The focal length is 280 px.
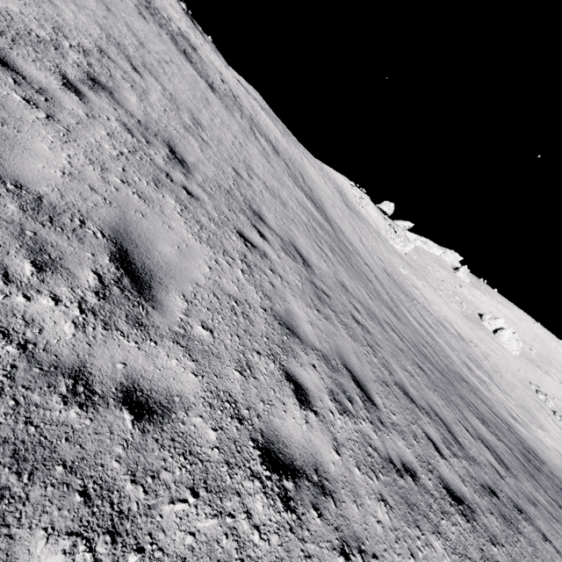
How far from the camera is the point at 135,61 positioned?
323 inches

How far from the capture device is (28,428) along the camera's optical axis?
4.86ft

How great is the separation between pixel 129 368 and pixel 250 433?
1.20 meters

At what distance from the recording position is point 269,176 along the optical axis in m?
12.6

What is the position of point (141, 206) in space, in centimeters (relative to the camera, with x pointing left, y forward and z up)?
(183, 370, 98)

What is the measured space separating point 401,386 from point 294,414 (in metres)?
4.70

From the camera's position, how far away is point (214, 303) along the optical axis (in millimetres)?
3459

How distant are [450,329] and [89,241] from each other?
127ft

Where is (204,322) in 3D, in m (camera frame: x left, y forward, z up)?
(0.84, 3.07, -0.46)

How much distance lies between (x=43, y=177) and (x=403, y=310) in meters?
20.5

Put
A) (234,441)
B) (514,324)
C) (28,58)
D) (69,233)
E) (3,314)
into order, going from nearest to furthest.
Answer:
(3,314), (234,441), (69,233), (28,58), (514,324)

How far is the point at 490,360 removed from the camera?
35.4m

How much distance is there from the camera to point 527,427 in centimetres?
2597

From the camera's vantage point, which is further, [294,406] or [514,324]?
[514,324]

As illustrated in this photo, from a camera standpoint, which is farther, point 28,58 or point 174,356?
point 28,58

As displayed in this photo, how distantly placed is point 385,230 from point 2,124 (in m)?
50.5

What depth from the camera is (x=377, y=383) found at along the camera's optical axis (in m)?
5.67

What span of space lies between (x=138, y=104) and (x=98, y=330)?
6.26 metres

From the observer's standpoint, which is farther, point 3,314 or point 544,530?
point 544,530

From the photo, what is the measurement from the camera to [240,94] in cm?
2378

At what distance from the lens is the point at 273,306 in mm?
4574

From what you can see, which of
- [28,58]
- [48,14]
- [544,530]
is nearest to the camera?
[28,58]

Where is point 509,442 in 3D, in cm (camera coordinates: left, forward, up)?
(-1101, 1352, -775)
